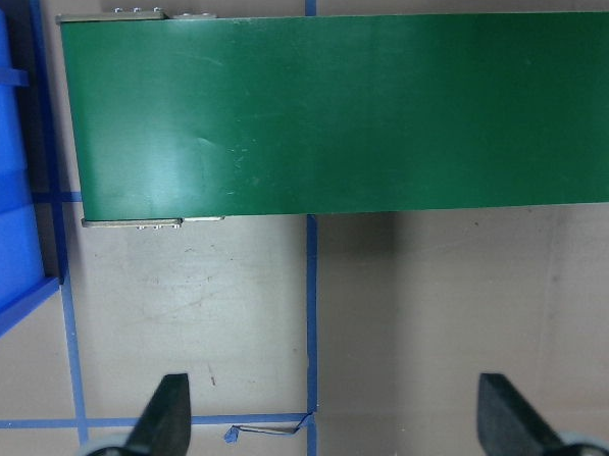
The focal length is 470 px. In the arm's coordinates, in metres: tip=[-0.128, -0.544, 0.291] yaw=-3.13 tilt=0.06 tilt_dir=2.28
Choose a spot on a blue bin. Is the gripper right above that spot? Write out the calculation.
Blue bin: pixel (11, 285)
Where the gripper would land: (305, 224)
Error right in the image ≈ -0.250 m
Error up in the image ≈ -0.034 m
Image right, in the arm's axes = (cos(yaw), sin(yaw)) = (cos(-3.13), sin(-3.13)) = (-1.000, -0.012)
Image up, in the arm's axes = (-sin(yaw), cos(yaw)) = (0.012, -1.000)
Move = error right × image right + error up × image up = -0.250 × (-1.000, -0.012) + (-0.034) × (0.012, -1.000) = (0.250, 0.037) m
Goal = tip + move = (-0.128, -0.544) + (0.250, 0.037) = (0.122, -0.507) m
Length of the move = √(0.250² + 0.037²) = 0.253 m
Lined up (within 0.02 m)? 0.253 ≥ 0.02, so no
